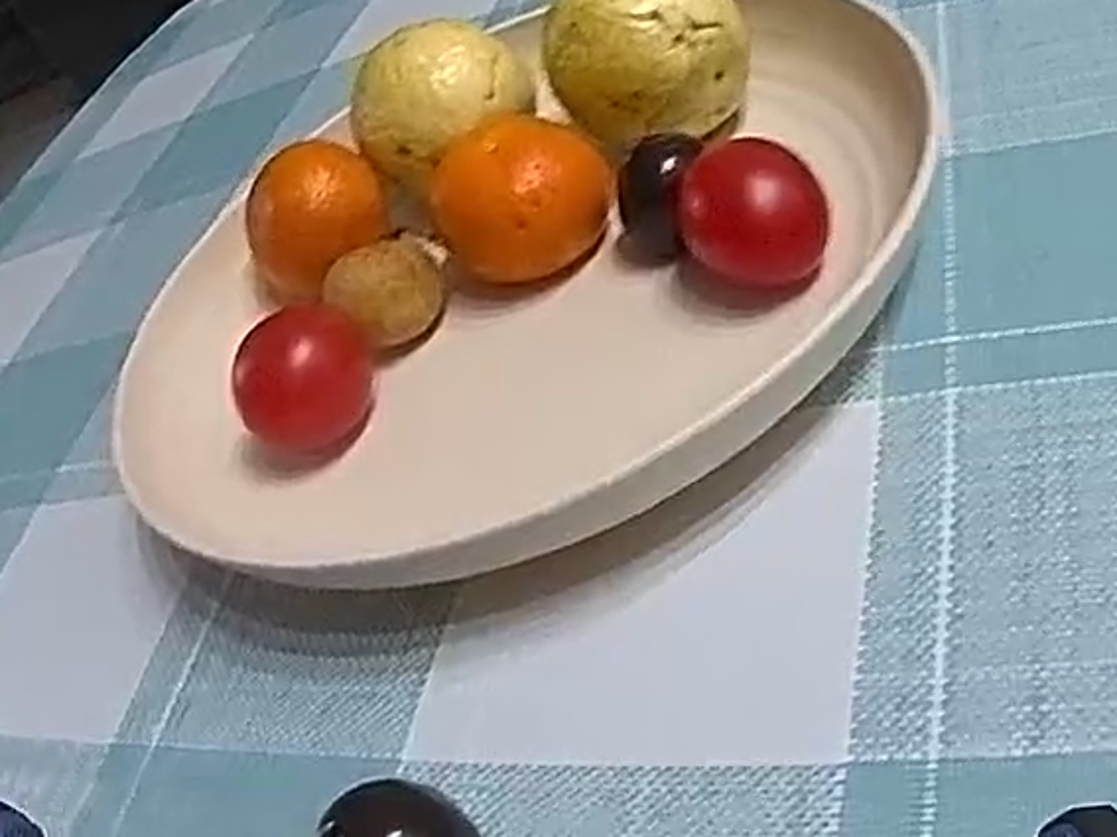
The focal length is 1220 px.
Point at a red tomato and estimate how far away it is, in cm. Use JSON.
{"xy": [749, 197], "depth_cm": 22.1}
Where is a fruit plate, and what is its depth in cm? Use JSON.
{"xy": [552, 412], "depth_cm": 24.1}
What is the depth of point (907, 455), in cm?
19.8
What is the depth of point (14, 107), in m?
2.66
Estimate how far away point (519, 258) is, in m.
0.26
